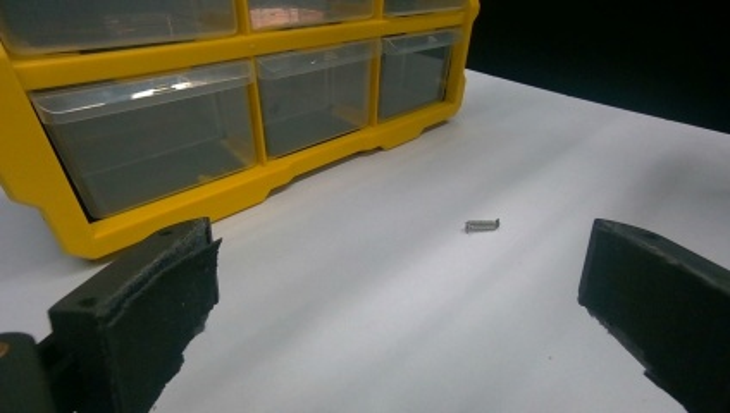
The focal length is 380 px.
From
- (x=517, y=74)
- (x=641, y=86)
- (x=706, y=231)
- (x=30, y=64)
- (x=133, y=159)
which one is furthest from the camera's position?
(x=517, y=74)

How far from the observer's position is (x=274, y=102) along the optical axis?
278 mm

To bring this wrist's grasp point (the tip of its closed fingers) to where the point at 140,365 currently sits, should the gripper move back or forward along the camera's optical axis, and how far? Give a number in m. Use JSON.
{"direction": "back", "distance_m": 0.052}

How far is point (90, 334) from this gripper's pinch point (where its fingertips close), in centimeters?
7.8

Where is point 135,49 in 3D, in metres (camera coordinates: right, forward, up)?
(-0.125, 0.202, 0.086)

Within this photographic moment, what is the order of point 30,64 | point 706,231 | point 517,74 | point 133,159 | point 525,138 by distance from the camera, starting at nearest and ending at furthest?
point 30,64
point 133,159
point 706,231
point 525,138
point 517,74

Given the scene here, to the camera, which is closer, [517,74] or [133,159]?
[133,159]

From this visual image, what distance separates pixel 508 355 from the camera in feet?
0.639

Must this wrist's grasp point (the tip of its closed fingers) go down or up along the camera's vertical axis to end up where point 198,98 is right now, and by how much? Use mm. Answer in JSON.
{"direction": "up", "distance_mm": 76}

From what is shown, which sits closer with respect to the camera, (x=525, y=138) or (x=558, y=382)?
(x=558, y=382)

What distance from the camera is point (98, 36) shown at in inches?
7.51

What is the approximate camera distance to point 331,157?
333 mm

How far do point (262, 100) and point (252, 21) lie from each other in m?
0.052

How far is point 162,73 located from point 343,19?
0.463ft

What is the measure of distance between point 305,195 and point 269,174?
0.034 metres

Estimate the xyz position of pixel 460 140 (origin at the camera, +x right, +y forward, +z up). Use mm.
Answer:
(103, 403, 72)

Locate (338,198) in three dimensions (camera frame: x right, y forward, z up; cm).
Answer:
(-2.2, 30.6, 0.6)

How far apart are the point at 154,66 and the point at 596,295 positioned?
231mm

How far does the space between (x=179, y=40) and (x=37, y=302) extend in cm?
16.9

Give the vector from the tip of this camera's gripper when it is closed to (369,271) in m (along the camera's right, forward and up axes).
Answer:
(-0.007, 0.127, -0.034)

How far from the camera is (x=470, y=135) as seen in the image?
41.4 centimetres

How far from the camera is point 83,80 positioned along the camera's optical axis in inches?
7.38

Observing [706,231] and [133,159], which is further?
[706,231]

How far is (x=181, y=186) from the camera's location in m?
0.259

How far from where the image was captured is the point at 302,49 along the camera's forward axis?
0.267 metres

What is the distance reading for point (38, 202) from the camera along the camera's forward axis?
0.194 metres

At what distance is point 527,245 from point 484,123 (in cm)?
21.8
